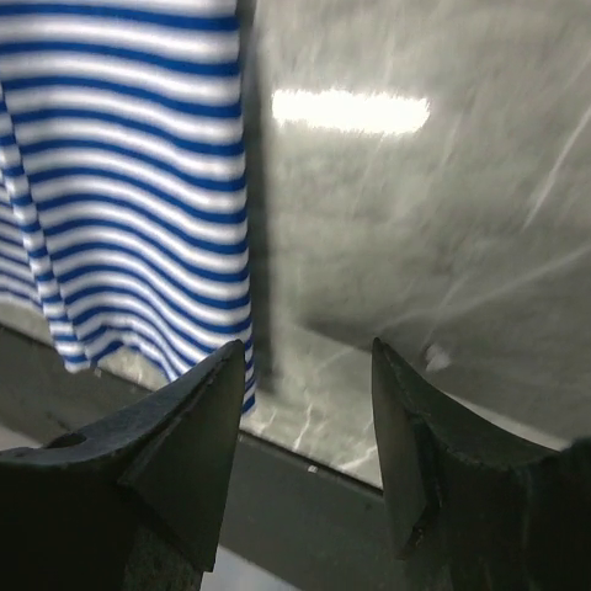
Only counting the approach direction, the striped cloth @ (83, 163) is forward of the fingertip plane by 4.8 cm.
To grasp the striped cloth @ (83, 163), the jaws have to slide left.
